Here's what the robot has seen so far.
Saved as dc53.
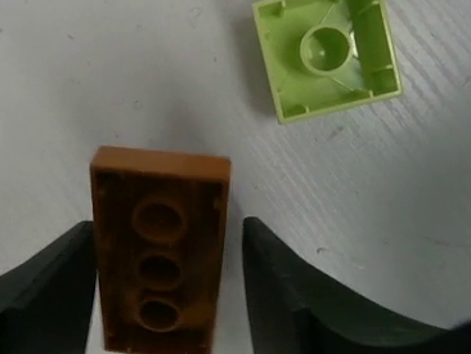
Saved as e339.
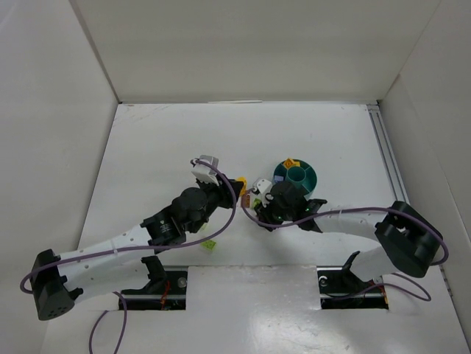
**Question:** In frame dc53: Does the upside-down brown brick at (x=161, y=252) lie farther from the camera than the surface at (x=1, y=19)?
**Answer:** nope

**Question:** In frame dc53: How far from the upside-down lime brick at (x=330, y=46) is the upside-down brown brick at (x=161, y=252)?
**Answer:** about 68 millimeters

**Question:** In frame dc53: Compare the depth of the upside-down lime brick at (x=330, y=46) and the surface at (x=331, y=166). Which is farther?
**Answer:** the surface at (x=331, y=166)

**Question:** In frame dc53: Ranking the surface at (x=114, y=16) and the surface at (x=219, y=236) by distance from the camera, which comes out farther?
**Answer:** the surface at (x=114, y=16)

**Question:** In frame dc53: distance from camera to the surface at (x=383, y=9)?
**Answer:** about 126 millimeters

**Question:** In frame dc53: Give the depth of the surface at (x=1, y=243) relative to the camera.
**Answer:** about 166 millimeters

